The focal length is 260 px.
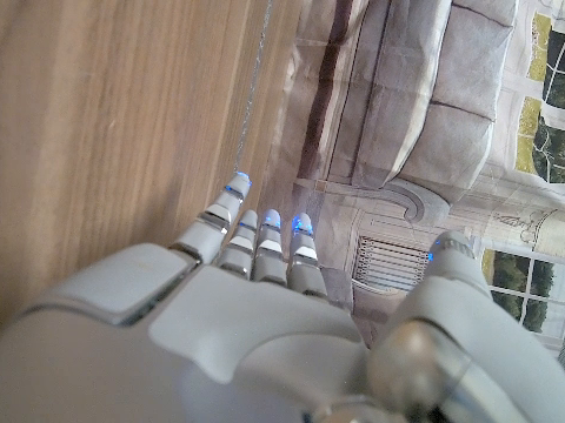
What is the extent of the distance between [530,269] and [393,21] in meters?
0.608

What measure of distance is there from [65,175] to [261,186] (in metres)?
0.487

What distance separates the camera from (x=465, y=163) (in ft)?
1.710

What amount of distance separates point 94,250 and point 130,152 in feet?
0.161

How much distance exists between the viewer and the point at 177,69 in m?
0.170

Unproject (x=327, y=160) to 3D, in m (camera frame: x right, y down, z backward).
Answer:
(0.097, -0.099, -0.554)

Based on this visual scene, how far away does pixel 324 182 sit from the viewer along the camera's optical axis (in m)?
0.563

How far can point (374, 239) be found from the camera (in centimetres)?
61.1

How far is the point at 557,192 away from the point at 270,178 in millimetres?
628

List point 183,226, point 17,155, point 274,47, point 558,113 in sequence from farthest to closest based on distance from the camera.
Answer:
1. point 558,113
2. point 274,47
3. point 183,226
4. point 17,155

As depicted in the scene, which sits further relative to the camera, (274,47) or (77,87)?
(274,47)

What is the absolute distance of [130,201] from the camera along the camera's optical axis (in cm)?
15.3

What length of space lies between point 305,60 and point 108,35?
1.749ft

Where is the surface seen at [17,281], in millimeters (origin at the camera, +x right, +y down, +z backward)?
(-96, 24, -101)

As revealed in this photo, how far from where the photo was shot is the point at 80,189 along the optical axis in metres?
0.119

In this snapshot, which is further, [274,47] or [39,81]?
[274,47]

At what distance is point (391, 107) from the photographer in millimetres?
525

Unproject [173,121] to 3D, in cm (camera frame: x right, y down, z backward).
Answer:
(-7.0, -5.4, -17.9)

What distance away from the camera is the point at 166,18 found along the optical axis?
14.9cm

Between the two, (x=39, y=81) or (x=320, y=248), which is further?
(x=320, y=248)

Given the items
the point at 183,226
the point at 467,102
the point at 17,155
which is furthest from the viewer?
the point at 467,102

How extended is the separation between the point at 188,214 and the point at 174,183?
0.044m

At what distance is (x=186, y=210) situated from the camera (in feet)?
0.758
